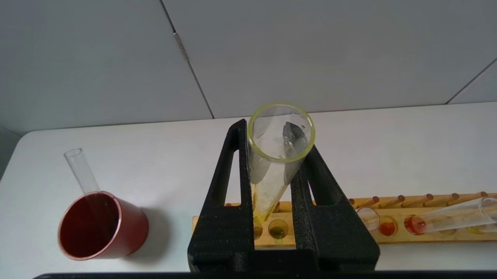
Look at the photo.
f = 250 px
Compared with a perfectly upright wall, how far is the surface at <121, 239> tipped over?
3 degrees
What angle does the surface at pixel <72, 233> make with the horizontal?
83 degrees
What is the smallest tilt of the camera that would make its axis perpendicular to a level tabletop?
27 degrees
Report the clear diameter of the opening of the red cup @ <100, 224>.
0.076 m
